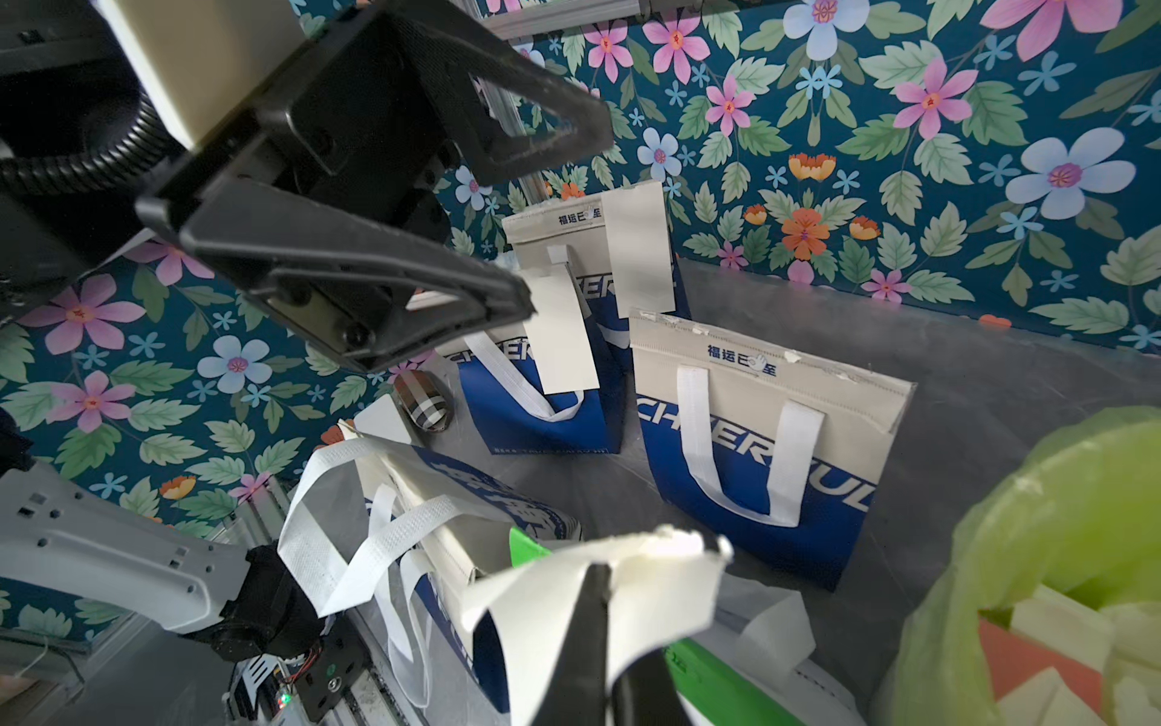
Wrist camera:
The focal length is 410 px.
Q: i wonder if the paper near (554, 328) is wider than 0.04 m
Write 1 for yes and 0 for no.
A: 1
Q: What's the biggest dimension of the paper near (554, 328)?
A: 0.138 m
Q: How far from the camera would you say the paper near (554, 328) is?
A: 0.439 m
